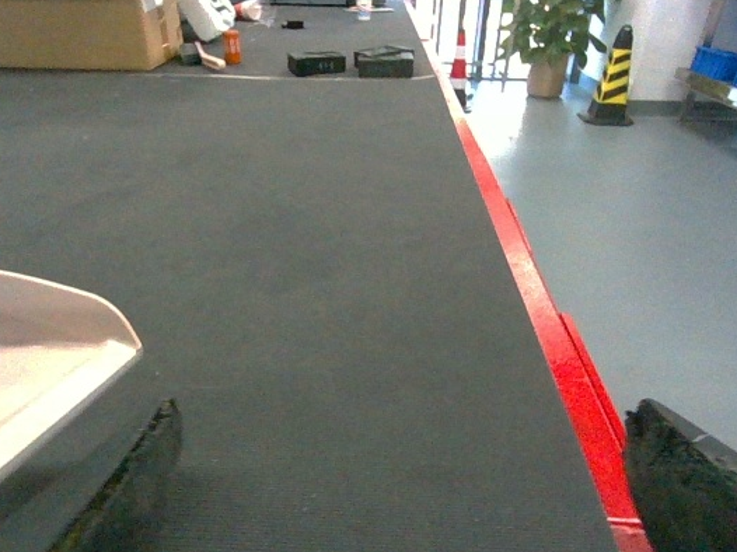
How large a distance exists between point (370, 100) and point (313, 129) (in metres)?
0.23

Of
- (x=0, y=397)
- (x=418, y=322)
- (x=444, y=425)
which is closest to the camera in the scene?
(x=0, y=397)

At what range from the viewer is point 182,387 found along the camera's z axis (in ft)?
1.39

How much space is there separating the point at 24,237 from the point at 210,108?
578 millimetres

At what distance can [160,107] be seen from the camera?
1134 millimetres

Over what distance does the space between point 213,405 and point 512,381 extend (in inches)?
9.08

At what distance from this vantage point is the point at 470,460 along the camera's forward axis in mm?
371

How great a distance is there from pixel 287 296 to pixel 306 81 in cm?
93.9

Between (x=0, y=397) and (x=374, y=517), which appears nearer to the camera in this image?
(x=0, y=397)

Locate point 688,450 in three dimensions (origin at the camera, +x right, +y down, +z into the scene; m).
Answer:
(0.047, 0.026, 0.083)

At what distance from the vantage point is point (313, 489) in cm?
34.5

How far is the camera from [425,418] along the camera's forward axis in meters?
0.40

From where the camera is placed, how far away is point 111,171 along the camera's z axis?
829mm

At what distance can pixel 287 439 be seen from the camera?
38.0 cm

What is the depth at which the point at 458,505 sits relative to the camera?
1.113ft

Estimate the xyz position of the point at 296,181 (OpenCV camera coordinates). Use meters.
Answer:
(-0.105, -0.137, 0.817)

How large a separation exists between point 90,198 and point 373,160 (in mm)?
420

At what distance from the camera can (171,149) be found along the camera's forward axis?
3.028ft

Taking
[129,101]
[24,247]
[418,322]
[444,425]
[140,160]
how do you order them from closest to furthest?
[444,425], [418,322], [24,247], [140,160], [129,101]

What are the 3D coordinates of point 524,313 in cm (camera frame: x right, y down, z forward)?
(14.7, 3.6, 53.3)

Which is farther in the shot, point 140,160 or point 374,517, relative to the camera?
point 140,160

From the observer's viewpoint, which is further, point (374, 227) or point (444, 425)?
point (374, 227)

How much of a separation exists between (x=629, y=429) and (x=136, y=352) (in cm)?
27.9
